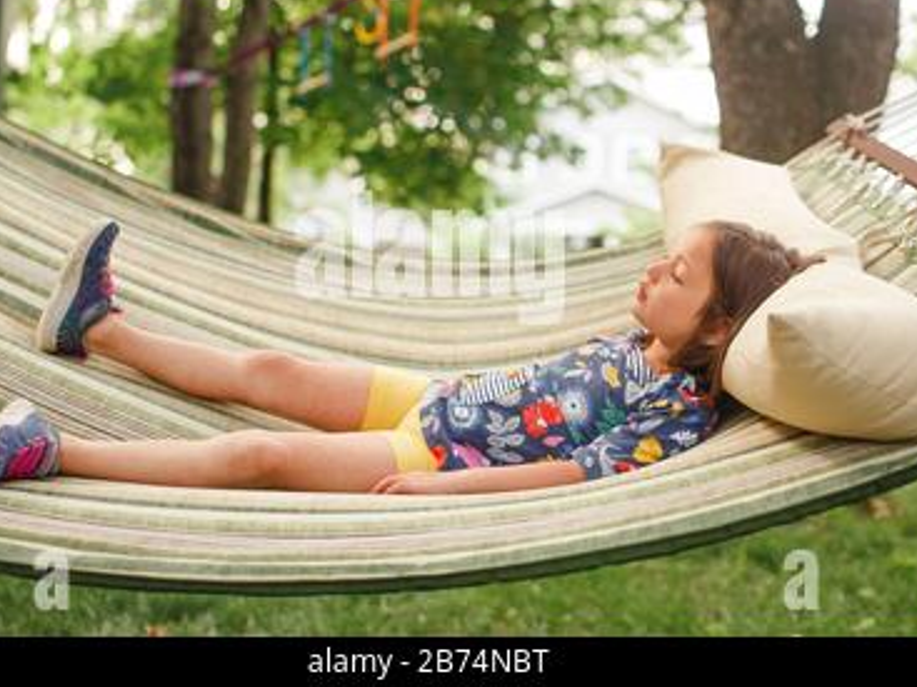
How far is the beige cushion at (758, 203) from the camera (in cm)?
218.2
